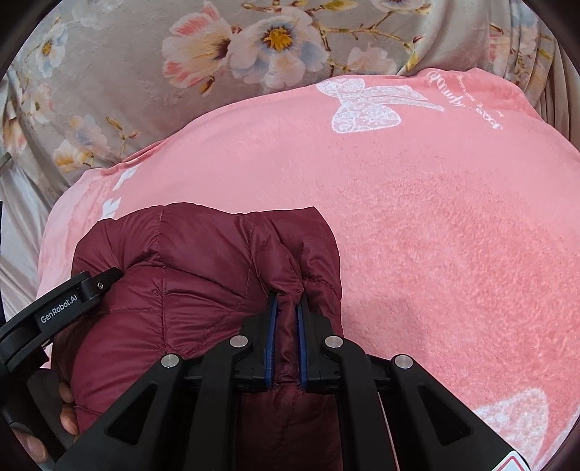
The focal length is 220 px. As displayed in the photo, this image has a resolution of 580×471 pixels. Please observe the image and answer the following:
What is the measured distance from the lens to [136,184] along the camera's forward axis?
41.3 centimetres

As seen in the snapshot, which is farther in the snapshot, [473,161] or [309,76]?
[309,76]

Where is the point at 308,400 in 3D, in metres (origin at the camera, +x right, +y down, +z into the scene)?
(0.007, 0.068, 0.079)

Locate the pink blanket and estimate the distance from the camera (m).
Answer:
[435, 217], 0.157 m

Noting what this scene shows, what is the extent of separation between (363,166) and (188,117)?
1.590ft

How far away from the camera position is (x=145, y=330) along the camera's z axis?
10.7cm

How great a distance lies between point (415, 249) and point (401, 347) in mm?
72

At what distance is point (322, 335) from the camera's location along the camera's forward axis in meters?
0.082

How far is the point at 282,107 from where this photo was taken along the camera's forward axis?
1.254ft

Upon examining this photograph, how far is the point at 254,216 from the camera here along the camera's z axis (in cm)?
14.0

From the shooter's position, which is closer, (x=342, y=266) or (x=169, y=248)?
(x=169, y=248)

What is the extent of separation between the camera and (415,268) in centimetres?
13.6

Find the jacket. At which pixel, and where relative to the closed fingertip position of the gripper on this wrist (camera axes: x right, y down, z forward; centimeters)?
[199,261], offset (-5.5, -2.6, -0.5)

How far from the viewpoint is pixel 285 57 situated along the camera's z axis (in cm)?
37.6

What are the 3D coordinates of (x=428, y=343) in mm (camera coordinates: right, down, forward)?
(79, 58, 103)

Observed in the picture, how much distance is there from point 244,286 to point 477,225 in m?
0.182

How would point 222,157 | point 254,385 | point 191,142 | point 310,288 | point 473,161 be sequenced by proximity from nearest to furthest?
1. point 254,385
2. point 310,288
3. point 473,161
4. point 222,157
5. point 191,142

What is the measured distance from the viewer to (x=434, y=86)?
0.344m

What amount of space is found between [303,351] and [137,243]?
135mm
